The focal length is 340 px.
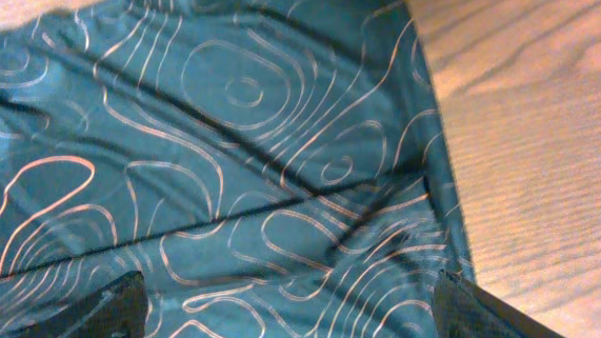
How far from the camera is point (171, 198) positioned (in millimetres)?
286

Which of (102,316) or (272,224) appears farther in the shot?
(272,224)

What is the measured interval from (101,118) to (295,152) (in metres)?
0.17

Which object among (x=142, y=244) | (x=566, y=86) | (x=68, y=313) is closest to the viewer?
(x=68, y=313)

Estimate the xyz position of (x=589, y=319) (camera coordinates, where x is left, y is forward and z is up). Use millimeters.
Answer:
(-206, 249, -107)

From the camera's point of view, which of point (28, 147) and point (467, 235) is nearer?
point (467, 235)

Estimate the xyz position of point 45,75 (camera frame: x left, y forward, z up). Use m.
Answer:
(0.228, 0.295, 0.084)

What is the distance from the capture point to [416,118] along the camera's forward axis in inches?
10.08

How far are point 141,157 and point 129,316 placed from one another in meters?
0.23

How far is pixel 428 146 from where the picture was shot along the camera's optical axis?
25.6 centimetres

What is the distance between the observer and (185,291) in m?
0.29

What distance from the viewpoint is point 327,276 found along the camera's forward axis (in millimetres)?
273

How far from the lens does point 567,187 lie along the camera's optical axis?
245 millimetres

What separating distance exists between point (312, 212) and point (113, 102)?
194mm

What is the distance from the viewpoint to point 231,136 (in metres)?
0.28

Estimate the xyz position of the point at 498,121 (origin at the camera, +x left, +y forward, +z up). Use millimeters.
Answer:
(-141, 248, 34)

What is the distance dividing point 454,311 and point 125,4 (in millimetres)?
319

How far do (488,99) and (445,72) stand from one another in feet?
0.12

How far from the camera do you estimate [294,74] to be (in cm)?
26.6

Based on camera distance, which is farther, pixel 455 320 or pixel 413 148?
pixel 413 148

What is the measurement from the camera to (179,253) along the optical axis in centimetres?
28.9

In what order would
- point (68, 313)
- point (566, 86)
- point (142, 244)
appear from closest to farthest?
point (68, 313)
point (566, 86)
point (142, 244)

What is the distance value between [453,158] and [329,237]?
109mm
